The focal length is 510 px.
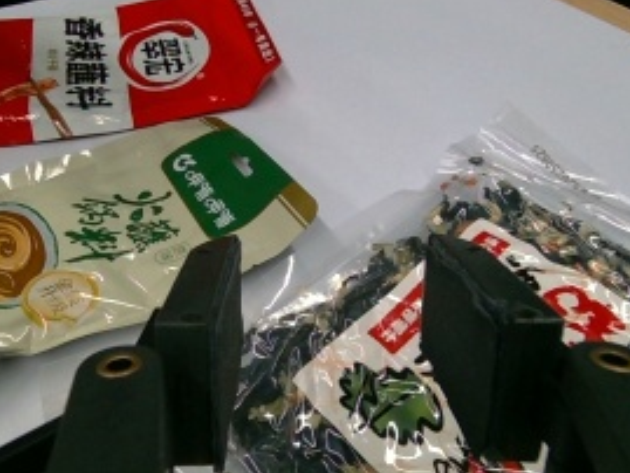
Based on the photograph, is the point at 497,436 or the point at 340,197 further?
the point at 340,197

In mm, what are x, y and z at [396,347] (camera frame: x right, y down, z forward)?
(30, 41, 190)

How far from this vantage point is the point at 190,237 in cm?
24.5

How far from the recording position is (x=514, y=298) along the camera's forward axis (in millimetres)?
77

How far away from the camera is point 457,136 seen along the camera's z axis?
0.298m

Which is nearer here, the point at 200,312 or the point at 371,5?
the point at 200,312

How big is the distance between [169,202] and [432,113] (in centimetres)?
16.5

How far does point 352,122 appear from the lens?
1.006ft

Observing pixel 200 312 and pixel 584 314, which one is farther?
pixel 584 314

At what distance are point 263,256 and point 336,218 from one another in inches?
1.72

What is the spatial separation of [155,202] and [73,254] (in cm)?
4.9

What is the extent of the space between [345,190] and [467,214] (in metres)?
0.063

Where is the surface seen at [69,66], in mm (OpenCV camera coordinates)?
(-168, -116, 339)

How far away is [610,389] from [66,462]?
63 mm

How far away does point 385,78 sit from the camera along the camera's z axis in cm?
33.9

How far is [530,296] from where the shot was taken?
77 millimetres

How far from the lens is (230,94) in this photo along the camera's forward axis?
32.0cm

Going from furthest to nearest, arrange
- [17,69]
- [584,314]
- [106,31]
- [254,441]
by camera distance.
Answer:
1. [106,31]
2. [17,69]
3. [584,314]
4. [254,441]

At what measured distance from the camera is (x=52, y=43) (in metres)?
0.356

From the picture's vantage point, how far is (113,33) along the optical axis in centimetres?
37.1

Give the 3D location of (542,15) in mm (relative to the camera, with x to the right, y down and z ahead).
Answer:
(172, -169, 395)

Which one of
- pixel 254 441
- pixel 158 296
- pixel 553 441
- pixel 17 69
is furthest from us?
pixel 17 69

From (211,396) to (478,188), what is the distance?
0.208 meters
